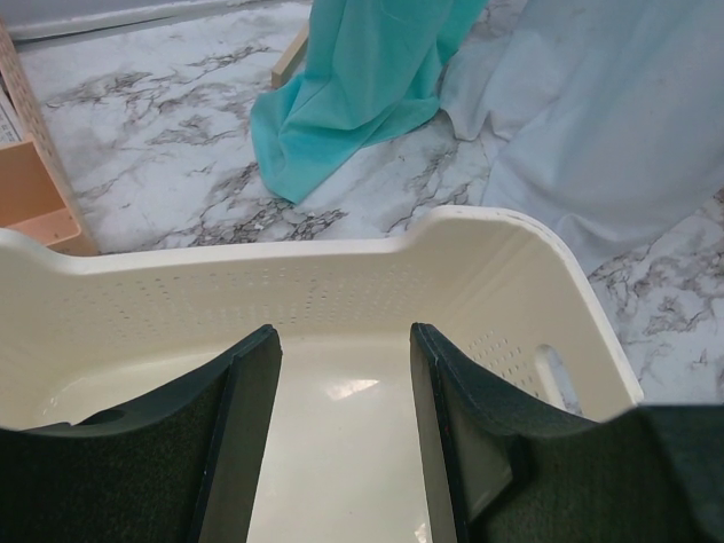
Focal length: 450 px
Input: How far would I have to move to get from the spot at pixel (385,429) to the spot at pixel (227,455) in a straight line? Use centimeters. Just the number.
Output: 30.6
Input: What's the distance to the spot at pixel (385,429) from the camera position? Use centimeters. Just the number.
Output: 37.6
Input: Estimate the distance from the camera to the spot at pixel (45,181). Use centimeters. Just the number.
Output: 37.6
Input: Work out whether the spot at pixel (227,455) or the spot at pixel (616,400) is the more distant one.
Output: spot at pixel (616,400)
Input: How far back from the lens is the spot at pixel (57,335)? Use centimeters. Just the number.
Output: 28.3
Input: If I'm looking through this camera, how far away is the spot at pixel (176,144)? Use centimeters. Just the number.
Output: 47.3
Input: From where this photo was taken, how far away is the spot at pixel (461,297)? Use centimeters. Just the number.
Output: 32.9
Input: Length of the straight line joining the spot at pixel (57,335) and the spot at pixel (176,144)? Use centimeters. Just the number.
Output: 25.7
